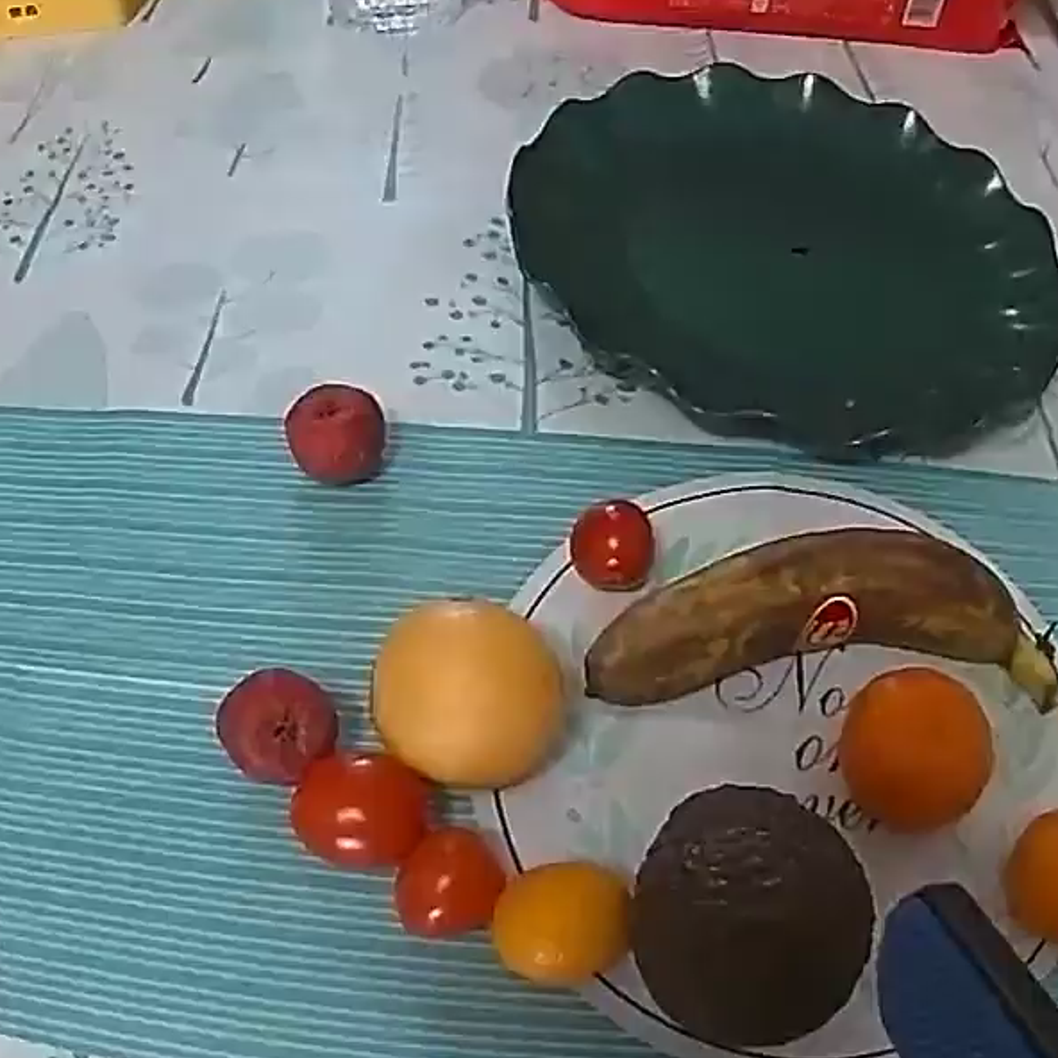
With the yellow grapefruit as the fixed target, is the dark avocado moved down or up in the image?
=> up
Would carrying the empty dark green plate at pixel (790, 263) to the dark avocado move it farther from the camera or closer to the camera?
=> closer
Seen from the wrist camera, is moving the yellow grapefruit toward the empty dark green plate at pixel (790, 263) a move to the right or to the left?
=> right
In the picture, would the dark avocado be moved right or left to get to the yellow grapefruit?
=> left
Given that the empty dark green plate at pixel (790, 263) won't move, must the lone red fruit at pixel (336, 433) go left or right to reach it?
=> right
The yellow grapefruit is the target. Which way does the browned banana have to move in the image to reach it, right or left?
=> left
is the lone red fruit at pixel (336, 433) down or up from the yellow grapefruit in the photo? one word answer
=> up
